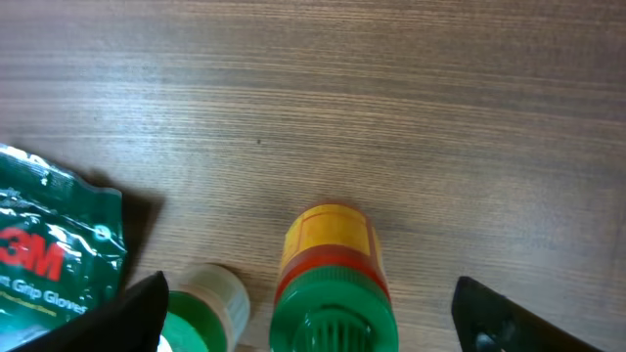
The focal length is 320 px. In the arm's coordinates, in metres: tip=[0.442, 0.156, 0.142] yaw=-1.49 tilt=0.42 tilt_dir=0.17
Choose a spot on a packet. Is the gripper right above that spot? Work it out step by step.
Packet: at (62, 240)
Spot straight below the gripper: (311, 274)
Error right in the image ≈ -0.201 m
Error up in the image ≈ -0.020 m (as if seen from straight overhead; perspective puts the point's pixel above the landing spot)
Image right, in the arm's axes = (cos(yaw), sin(yaw)) = (cos(-1.49), sin(-1.49)) = (0.081, -0.997)
Image up, in the arm's axes = (-sin(yaw), cos(yaw)) = (0.997, 0.081)
Move = error right · image right + error up · image up = -0.201 · (0.081, -0.997) + (-0.020) · (0.997, 0.081) = (-0.036, 0.199) m
New position = tip + move = (0.442, 0.156) + (-0.036, 0.199) = (0.406, 0.355) m
Length of the move = √((-0.036)² + 0.199²) = 0.202 m
Lined up (within 0.02 m)? 0.202 ≥ 0.02, so no
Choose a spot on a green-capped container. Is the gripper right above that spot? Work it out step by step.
Green-capped container: at (205, 323)
Spot straight below the gripper: (311, 274)
Error right in the image ≈ -0.063 m
Error up in the image ≈ -0.051 m
Image right, in the arm's axes = (cos(yaw), sin(yaw)) = (cos(-1.49), sin(-1.49)) = (0.081, -0.997)
Image up, in the arm's axes = (-sin(yaw), cos(yaw)) = (0.997, 0.081)
Move = error right · image right + error up · image up = -0.063 · (0.081, -0.997) + (-0.051) · (0.997, 0.081) = (-0.056, 0.059) m
New position = tip + move = (0.442, 0.156) + (-0.056, 0.059) = (0.386, 0.215) m
Length of the move = √((-0.056)² + 0.059²) = 0.081 m
Lined up (within 0.02 m)? 0.081 ≥ 0.02, so no
